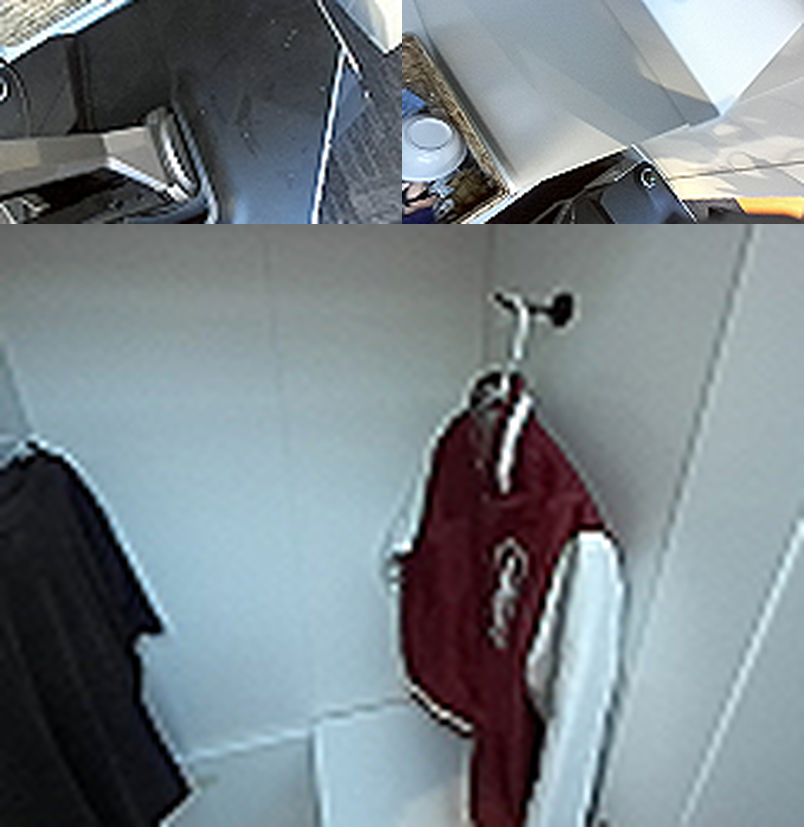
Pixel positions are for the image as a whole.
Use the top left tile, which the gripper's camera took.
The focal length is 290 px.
Query: How distant is the surface at column 88, row 91 from the surface at column 61, row 55?
Result: 89 millimetres
Query: How far is the surface at column 349, row 35 from me, looking through this camera?
Result: 652 millimetres
Query: What is the range offset of the surface at column 239, row 71 behind the surface at column 132, row 182?
Result: 121 millimetres
